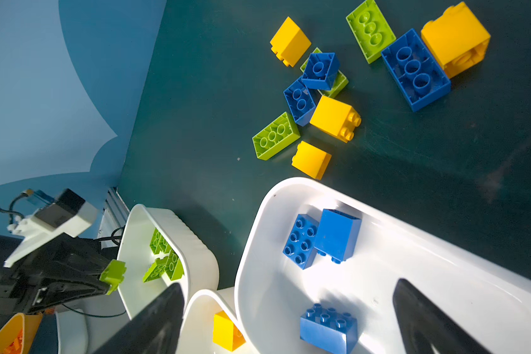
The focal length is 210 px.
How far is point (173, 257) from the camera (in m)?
0.397
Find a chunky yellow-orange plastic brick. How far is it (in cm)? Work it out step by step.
Pixel: (310, 159)
Opposite edges: (296, 153), (325, 168)
Size in the image = sqrt((325 - 296)^2 + (168 - 153)^2) = 33 px
True size ≈ 4.1 cm
Depth = focal length * true size / size in the image = 210 * 4.1 / 33 = 26.1 cm
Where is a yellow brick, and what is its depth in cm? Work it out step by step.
Pixel: (455, 36)
Opposite edges: (441, 16), (474, 64)
Size in the image = sqrt((474 - 441)^2 + (64 - 16)^2) = 58 px
True size ≈ 4.8 cm
Depth = focal length * true size / size in the image = 210 * 4.8 / 58 = 17.4 cm
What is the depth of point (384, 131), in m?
0.223
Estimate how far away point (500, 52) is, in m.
0.176
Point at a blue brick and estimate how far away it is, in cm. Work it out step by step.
Pixel: (421, 79)
Opposite edges: (397, 38), (434, 100)
Size in the image = sqrt((434 - 397)^2 + (100 - 38)^2) = 72 px
True size ≈ 6.8 cm
Depth = focal length * true size / size in the image = 210 * 6.8 / 72 = 19.8 cm
